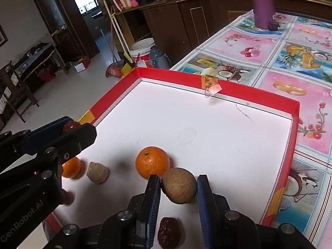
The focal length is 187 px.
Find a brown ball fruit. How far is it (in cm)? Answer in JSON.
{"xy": [180, 185], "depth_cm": 11.1}
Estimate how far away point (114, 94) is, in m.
0.28
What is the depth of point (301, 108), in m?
0.21
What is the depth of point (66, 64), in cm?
320.4
